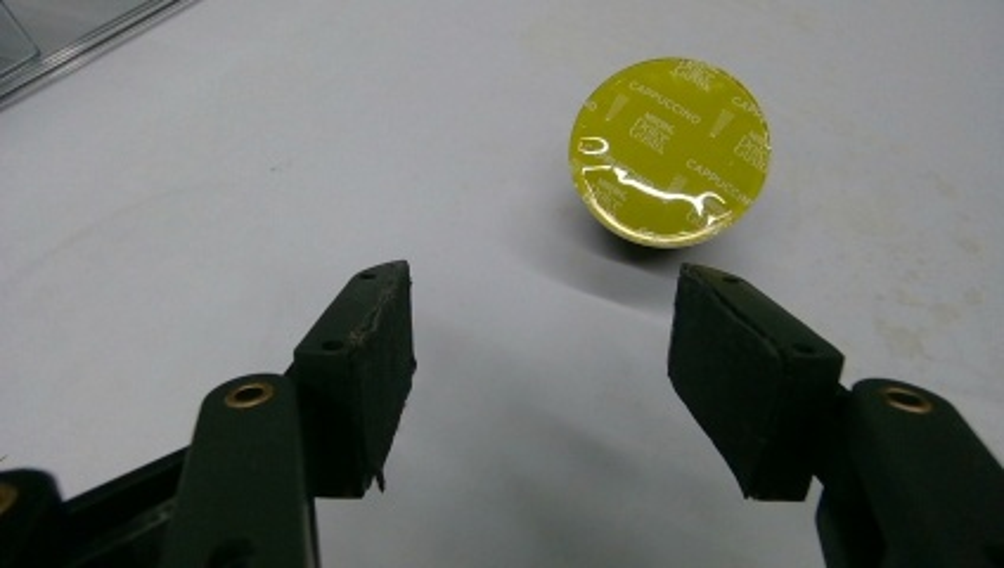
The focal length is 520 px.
Input: Any idea how wide the capsule is?
[A] 5.4 centimeters
[B] 10.9 centimeters
Output: [A] 5.4 centimeters
Input: How far away from the viewer does the capsule sit?
[A] 13.8 centimeters
[B] 27.9 centimeters
Output: [A] 13.8 centimeters
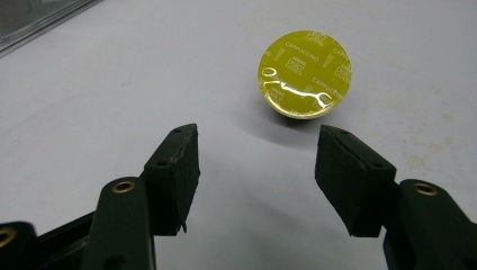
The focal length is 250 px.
Input: Any idea how wide the yellow-lidded capsule is?
[A] 5.2 centimeters
[B] 2.6 centimeters
Output: [A] 5.2 centimeters
Input: How far away from the viewer does the yellow-lidded capsule sit?
[A] 8.2 centimeters
[B] 41.9 centimeters
[C] 24.3 centimeters
[D] 14.1 centimeters
Output: [D] 14.1 centimeters
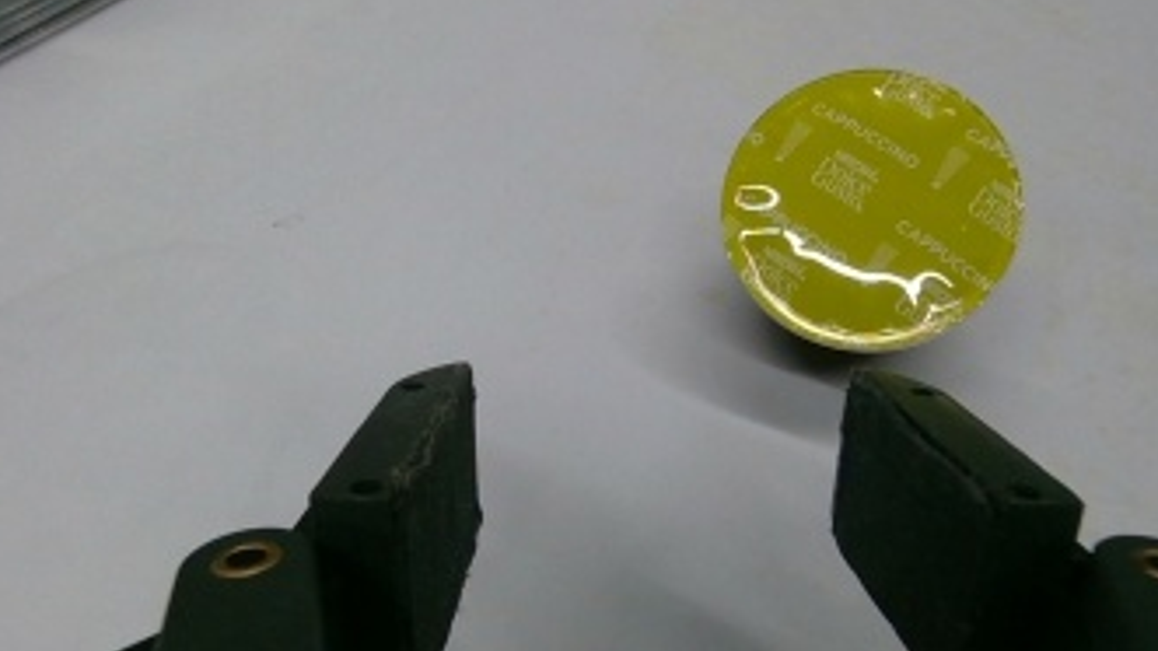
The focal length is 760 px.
Input: Any idea how wide the yellow-lidded coffee capsule is?
[A] 8.2 centimeters
[B] 5.3 centimeters
Output: [B] 5.3 centimeters
Input: How far away from the viewer does the yellow-lidded coffee capsule sit?
[A] 13.7 centimeters
[B] 4.2 centimeters
[C] 9.2 centimeters
[D] 6.2 centimeters
Output: [A] 13.7 centimeters
